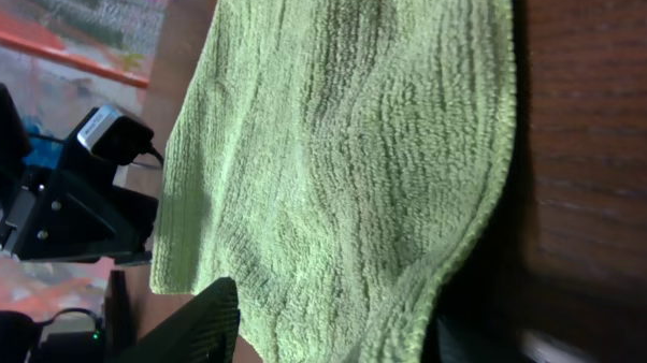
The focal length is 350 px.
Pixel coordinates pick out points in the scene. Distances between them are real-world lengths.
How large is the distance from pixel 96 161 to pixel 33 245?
79 mm

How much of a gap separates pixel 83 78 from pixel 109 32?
6.42 inches

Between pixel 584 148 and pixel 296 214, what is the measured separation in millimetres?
97

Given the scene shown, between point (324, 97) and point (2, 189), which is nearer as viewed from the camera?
point (324, 97)

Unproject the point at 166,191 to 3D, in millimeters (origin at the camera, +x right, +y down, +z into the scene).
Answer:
(-115, 7, 255)

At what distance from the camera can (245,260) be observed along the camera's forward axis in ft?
0.590

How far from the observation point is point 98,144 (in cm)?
27.5

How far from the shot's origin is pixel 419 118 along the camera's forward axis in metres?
0.095

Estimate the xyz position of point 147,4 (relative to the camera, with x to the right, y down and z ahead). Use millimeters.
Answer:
(-558, -563, 1092)

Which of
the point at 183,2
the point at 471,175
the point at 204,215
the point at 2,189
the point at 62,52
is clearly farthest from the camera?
the point at 62,52

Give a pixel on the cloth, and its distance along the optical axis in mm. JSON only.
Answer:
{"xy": [338, 156], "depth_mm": 111}

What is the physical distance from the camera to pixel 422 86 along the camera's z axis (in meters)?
0.094

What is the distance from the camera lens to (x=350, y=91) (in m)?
0.119

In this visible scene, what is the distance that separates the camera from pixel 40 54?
3.260 ft

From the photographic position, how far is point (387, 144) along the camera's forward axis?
0.328 feet

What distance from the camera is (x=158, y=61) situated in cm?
77.8

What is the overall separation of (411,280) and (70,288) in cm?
140.9

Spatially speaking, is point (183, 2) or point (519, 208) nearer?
point (519, 208)
